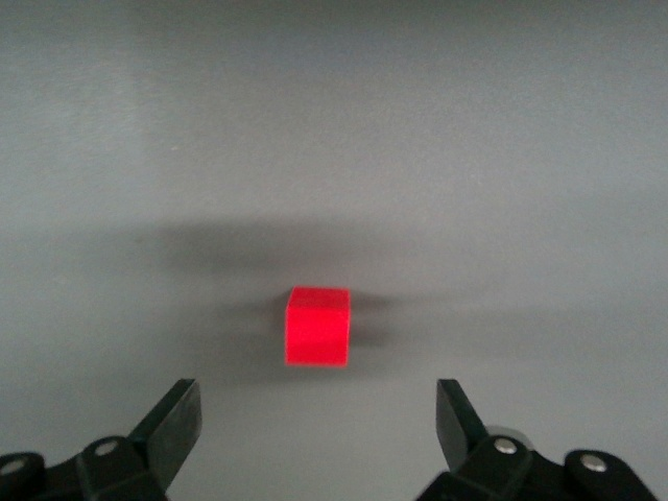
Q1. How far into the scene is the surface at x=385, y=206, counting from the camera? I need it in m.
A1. 0.25 metres

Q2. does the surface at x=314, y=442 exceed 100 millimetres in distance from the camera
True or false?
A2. true

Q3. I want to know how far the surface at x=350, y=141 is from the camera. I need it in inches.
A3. 9 inches

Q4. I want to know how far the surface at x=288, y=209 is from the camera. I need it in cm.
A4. 25 centimetres

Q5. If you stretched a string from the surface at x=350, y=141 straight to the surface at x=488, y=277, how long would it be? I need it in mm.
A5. 122 millimetres

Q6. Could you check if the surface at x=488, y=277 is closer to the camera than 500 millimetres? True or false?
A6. true

